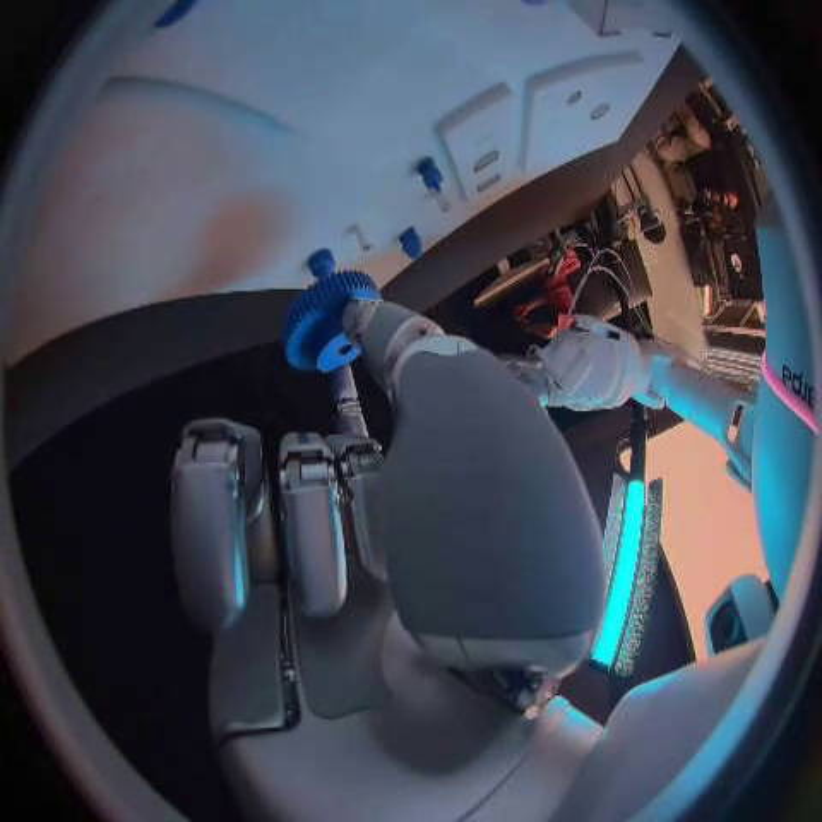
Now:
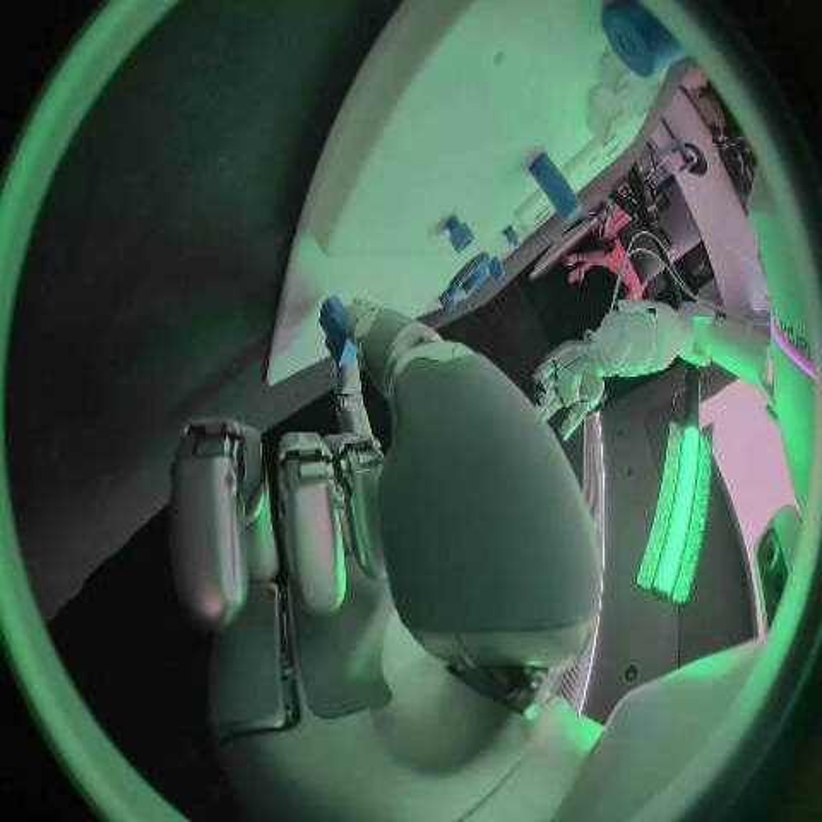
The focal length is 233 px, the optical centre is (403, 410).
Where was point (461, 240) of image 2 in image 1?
moved
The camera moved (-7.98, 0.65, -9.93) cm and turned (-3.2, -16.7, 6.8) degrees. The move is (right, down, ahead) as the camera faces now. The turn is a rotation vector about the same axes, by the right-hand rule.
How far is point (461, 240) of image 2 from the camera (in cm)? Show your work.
Match in image 1: it moved, so can't triangulate
Depth by eye ≈ 11.4 cm
